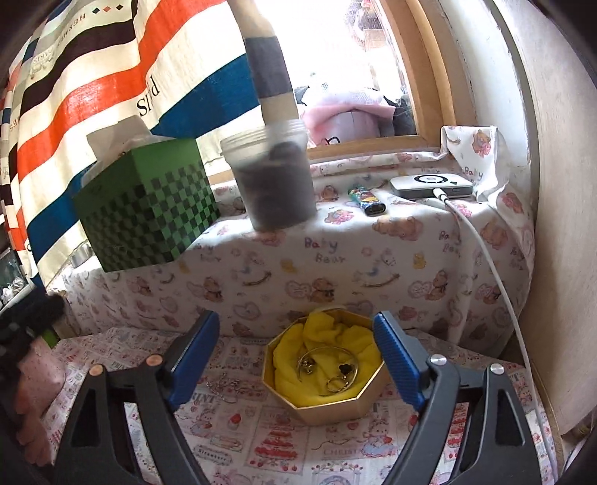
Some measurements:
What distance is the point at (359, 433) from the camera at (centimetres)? approximately 14 centimetres
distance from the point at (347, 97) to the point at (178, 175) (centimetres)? approximately 28 centimetres
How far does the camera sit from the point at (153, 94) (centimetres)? approximately 22 centimetres
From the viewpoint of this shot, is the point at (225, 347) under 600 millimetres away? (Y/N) Y
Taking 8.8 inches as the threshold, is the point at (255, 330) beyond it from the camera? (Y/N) Y
